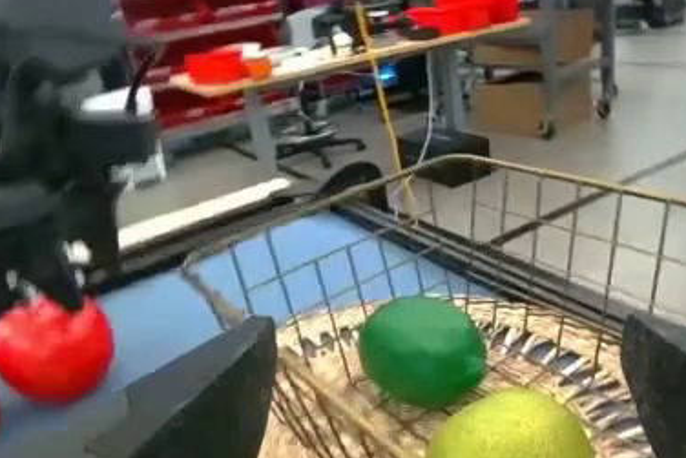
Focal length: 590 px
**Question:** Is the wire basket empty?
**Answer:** No, there are things in the wire basket.

**Question:** Quick check: fingertips to the pear at <524, 451>, along the approach axis, how far (millimetres)?
**Answer:** Only counting the approach direction, the pear at <524, 451> is forward of the fingertip plane by 95 mm.

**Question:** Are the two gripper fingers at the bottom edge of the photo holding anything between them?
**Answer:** They are open and don't appear to be gripping anything.

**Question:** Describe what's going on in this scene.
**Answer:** A camera between two dark gripper fingers looks over a wire basket with a green, rounded object and a yellow-green fruit, on a blue surface. Another dark robotic gripper is at a red, round object on the left. Behind them is a workshop-like room with a long table, red bins, a rolling chair base and cardboard boxes.

**Question:** How much do the fingers need to go left or right to get in line with the pear at <524, 451> (millimetres)?
**Answer:** The side offset from the fingertips to the pear at <524, 451> works out to 43 mm to the right.

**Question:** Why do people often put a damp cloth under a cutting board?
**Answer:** It keeps the board from sliding around while they chop.

